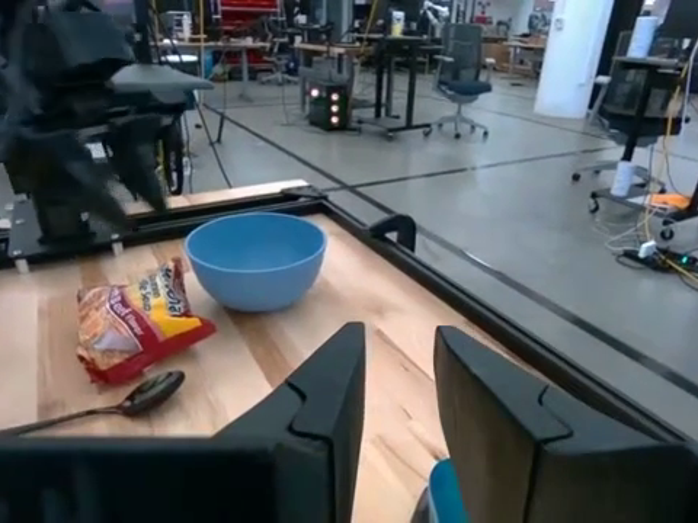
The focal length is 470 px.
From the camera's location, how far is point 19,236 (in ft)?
2.028

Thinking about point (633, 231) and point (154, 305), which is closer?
point (154, 305)

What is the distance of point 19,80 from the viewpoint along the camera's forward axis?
1.068ft

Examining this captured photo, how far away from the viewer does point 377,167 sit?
4101 mm

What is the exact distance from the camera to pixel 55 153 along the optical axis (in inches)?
12.56

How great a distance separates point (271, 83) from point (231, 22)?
3.086 feet

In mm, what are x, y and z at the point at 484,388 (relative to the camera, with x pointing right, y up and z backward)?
(21, -20, -73)

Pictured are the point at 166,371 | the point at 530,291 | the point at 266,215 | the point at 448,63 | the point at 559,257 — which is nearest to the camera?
the point at 166,371

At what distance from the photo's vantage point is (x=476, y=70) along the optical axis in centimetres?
486.4

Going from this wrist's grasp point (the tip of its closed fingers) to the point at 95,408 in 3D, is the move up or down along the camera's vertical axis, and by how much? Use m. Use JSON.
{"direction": "down", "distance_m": 0.100}

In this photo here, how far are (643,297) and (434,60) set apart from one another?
4.103 metres

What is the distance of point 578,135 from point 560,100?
0.739 m

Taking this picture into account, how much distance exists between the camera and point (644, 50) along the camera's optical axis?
9.675 ft

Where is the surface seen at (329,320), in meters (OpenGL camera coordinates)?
(-0.021, -0.063, -0.507)

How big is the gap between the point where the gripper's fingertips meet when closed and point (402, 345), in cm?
37.3

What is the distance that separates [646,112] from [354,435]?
3.721 metres

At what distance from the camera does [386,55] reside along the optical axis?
4996mm

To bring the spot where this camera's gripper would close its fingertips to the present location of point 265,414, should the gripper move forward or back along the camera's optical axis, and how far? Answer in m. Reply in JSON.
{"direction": "back", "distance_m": 0.045}

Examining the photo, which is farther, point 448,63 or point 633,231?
point 448,63

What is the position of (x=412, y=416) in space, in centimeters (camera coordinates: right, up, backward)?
(5.2, -12.7, -38.7)

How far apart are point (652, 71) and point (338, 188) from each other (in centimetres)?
215.9

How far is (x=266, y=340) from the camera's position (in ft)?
1.551

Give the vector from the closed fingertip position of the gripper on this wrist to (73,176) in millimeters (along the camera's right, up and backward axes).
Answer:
(-202, 78, -219)

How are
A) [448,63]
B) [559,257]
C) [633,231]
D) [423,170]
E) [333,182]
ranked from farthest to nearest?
[448,63], [423,170], [333,182], [633,231], [559,257]

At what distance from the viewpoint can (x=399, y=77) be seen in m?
5.778

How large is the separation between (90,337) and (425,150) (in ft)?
14.813

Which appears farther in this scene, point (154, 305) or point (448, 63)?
point (448, 63)
